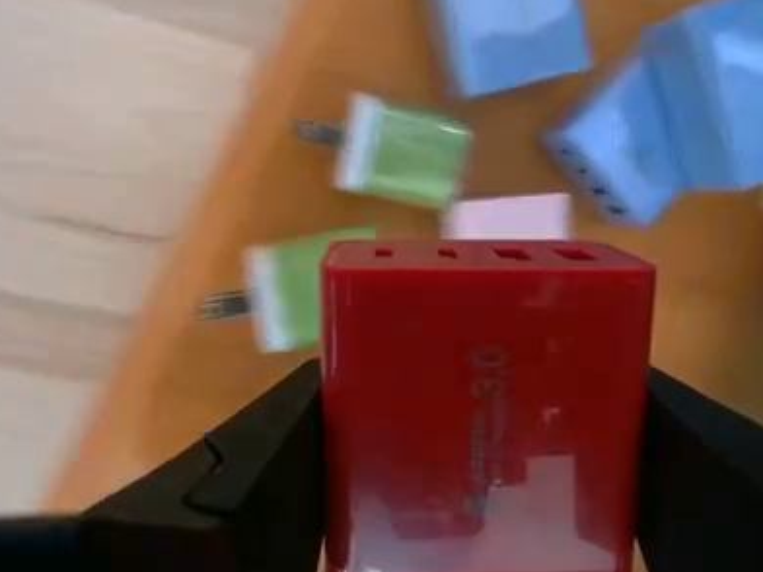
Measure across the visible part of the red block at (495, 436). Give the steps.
Real size ≈ 4.2 cm
Endpoints: (327, 436), (639, 436)
Size in the image = 639 - 327 = 312 px
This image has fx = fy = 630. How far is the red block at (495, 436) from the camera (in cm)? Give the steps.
Distance = focal length · real size / size in the image = 630 · 4.2 / 312 = 8.5 cm
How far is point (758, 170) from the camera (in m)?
0.19
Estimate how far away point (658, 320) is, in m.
0.25
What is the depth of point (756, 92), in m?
0.18
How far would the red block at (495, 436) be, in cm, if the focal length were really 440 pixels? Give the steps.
Distance = focal length · real size / size in the image = 440 · 4.2 / 312 = 5.9 cm
